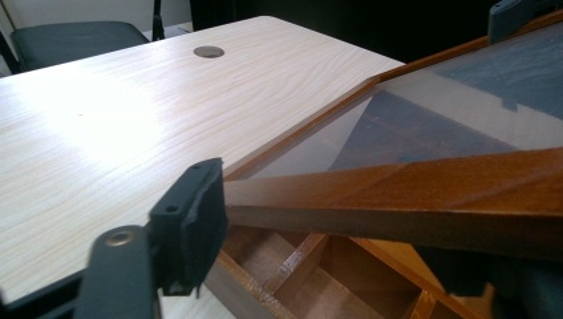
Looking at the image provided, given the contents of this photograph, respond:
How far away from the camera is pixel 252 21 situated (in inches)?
23.96

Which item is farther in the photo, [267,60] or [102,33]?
[102,33]

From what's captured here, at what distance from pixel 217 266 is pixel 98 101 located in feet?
0.921

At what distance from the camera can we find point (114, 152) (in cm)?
27.6

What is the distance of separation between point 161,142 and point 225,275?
0.184m

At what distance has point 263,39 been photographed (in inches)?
21.33

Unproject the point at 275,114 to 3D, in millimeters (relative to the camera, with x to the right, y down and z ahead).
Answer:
(-8, -55, 355)

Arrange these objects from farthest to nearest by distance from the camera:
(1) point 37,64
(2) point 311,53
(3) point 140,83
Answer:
(1) point 37,64
(2) point 311,53
(3) point 140,83

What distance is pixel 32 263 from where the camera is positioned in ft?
0.625

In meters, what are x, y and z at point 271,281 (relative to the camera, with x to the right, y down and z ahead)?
(-0.005, 0.062, 0.148)

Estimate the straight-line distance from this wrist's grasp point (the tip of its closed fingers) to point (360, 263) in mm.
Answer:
96

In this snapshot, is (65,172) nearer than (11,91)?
Yes

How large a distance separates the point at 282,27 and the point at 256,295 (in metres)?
0.580

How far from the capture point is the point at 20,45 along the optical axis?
82.4 cm

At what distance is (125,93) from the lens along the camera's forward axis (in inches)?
13.87

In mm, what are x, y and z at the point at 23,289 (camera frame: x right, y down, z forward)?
(-161, 80, 179)

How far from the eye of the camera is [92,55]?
2.805 ft

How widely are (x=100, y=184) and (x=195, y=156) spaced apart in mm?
84

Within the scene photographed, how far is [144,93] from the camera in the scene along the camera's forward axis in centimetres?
35.7

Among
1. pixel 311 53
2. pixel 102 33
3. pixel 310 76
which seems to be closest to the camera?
pixel 310 76

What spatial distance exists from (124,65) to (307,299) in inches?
15.47

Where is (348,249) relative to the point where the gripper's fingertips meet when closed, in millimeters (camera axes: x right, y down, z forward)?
(32, 48, 65)

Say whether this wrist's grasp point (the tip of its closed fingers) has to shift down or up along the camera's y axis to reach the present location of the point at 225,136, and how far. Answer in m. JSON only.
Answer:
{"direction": "up", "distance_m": 0.033}

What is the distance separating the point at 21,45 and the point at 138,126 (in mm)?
843

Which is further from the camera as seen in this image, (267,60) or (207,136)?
(267,60)

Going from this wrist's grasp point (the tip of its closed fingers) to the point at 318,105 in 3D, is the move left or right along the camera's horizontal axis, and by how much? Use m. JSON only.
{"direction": "right", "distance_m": 0.039}

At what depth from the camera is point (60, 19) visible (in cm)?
138.0
